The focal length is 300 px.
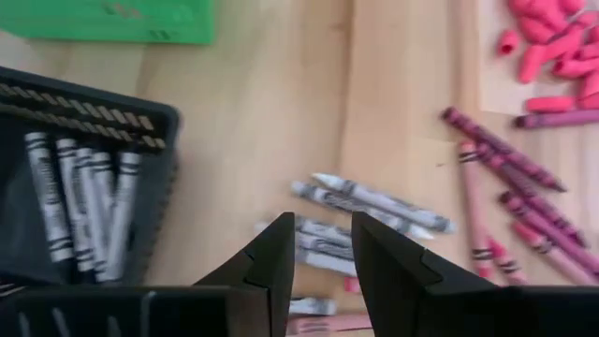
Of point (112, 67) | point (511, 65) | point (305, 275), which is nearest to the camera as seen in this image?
point (305, 275)

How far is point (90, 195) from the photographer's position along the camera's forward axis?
0.16 meters

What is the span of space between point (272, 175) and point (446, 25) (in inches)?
6.66

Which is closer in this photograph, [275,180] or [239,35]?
[275,180]

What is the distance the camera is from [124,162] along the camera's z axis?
0.16m

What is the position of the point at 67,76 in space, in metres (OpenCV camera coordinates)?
(-0.148, -0.060, 0.193)

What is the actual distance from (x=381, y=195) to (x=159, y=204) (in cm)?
12.3

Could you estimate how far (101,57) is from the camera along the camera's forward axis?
19.7 cm

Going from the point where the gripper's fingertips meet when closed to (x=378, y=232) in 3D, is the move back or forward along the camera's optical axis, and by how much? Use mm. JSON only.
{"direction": "back", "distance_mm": 23}

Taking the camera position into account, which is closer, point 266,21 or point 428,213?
point 428,213

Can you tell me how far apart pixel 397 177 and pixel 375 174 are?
1.4cm

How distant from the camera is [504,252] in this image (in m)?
0.18

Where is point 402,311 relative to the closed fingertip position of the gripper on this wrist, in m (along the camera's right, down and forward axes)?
(0.013, 0.013, -0.042)

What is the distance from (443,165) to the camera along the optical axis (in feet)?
0.65

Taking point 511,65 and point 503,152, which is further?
point 511,65

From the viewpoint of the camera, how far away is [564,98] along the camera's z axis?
205 millimetres

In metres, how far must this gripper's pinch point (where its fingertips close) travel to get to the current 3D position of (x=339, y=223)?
0.08

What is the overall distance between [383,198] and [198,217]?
0.362ft

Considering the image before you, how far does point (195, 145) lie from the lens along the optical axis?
0.19m

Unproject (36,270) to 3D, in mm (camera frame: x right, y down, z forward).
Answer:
(-143, 54, 163)

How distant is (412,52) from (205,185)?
0.17 m

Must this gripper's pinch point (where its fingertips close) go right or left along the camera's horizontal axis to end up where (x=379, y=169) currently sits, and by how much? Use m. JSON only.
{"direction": "right", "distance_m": 0.041}

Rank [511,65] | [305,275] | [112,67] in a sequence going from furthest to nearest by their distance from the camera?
[511,65]
[112,67]
[305,275]

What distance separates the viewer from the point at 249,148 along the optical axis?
19.1 centimetres

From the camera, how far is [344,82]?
206mm

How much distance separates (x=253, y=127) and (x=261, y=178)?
1.31 inches

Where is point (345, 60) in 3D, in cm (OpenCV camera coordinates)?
(3.2, -7.6, 21.0)
